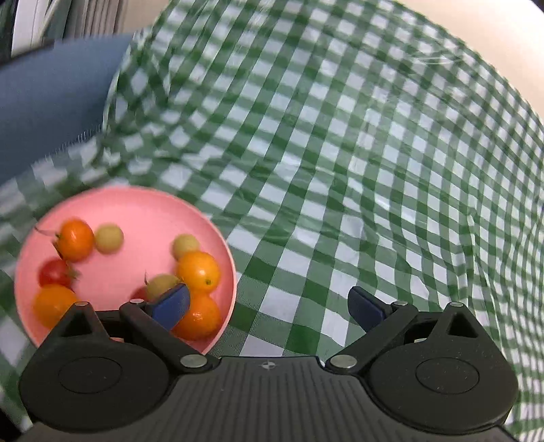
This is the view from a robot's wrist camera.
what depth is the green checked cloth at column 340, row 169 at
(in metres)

0.448 m

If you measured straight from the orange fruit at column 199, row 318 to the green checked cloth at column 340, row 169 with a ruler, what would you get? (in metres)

0.375 m

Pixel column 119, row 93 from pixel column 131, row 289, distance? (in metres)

0.286 m

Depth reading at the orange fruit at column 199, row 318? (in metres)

0.165 m

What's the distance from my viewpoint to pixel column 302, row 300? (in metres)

0.240 m

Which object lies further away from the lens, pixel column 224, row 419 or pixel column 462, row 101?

Pixel column 462, row 101

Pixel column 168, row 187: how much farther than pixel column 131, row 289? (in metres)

0.107 m

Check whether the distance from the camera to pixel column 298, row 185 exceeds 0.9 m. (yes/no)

No

